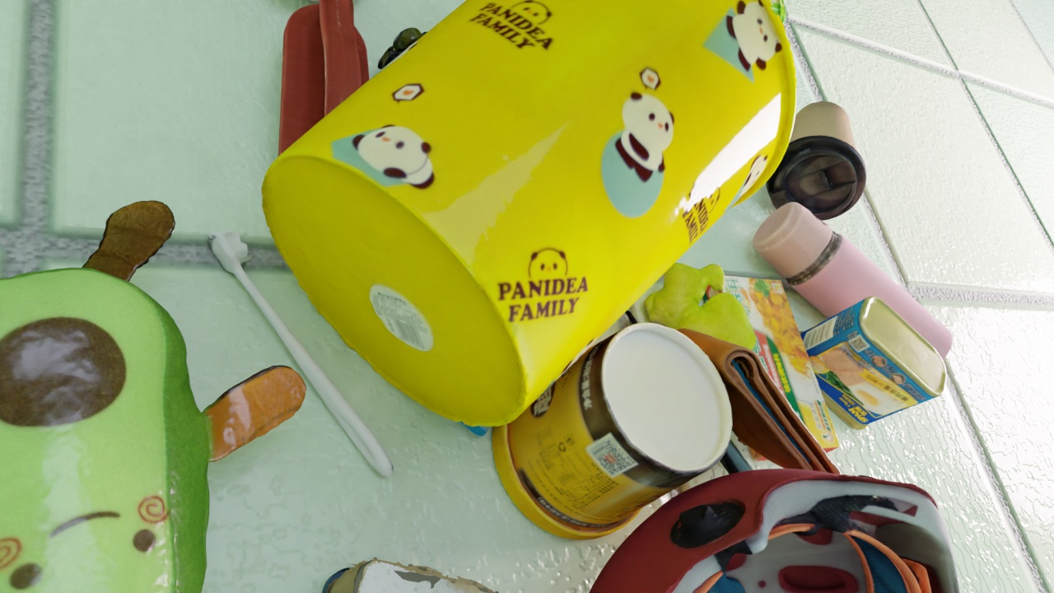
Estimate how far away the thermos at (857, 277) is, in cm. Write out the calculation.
Opposite edges: (774, 211), (944, 357)
Physical size across the line of sight ≈ 21.3 cm
Size in pixels = √((944 − 774)² + (357 − 211)²) = 224 px
Focal length ≈ 760 px
Depth = focal length × physical size / size in pixels = 760 × 21.3 / 224 = 72.3 cm
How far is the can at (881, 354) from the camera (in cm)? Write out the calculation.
Opposite edges: (826, 402), (938, 352)
Physical size across the line of sight ≈ 10.6 cm
Size in pixels = √((938 − 826)² + (402 − 352)²) = 123 px
Depth = focal length × physical size / size in pixels = 760 × 10.6 / 123 = 65.5 cm
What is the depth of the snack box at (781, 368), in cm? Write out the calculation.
Opposite edges: (746, 277), (835, 449)
Physical size across the line of sight ≈ 16.3 cm
Size in pixels = √((835 − 746)² + (449 − 277)²) = 194 px
Depth = focal length × physical size / size in pixels = 760 × 16.3 / 194 = 63.9 cm
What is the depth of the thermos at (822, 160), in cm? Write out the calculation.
Opposite edges: (821, 101), (821, 220)
Physical size across the line of sight ≈ 12.3 cm
Size in pixels = 220 − 101 = 119 px
Depth = focal length × physical size / size in pixels = 760 × 12.3 / 119 = 78.6 cm
